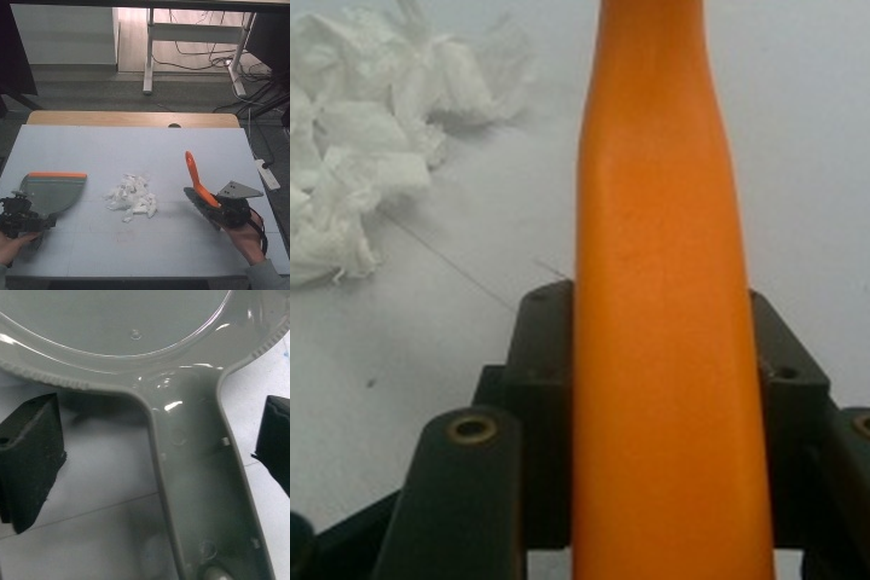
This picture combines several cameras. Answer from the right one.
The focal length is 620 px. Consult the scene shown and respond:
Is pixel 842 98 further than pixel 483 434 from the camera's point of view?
Yes

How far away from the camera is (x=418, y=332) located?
7.69 inches

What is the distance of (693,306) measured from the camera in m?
0.079

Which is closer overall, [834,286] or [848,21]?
[834,286]

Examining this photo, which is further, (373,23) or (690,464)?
(373,23)

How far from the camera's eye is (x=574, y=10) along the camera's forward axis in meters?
0.330

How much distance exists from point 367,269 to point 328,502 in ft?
0.253

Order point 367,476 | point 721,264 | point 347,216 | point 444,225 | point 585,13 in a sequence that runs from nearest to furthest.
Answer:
point 721,264
point 367,476
point 347,216
point 444,225
point 585,13

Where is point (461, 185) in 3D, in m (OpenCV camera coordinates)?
(-0.046, -0.041, 0.239)

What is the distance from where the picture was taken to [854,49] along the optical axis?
31.1 cm

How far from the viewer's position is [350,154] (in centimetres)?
23.0

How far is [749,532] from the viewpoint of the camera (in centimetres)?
6.7

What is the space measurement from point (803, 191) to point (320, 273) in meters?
0.181

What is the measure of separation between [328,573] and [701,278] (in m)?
0.055

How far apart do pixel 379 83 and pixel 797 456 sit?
22.2 centimetres

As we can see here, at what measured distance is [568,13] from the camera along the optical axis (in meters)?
0.328

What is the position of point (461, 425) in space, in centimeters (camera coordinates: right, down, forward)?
(-1.4, 1.6, 7.4)

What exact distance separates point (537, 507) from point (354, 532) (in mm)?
23

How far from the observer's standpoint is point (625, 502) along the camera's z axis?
6.9cm

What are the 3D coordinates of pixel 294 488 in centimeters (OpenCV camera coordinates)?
(-7.6, 5.3, 16.3)

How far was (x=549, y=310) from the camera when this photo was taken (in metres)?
0.098

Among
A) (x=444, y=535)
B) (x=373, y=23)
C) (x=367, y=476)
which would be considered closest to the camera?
(x=444, y=535)
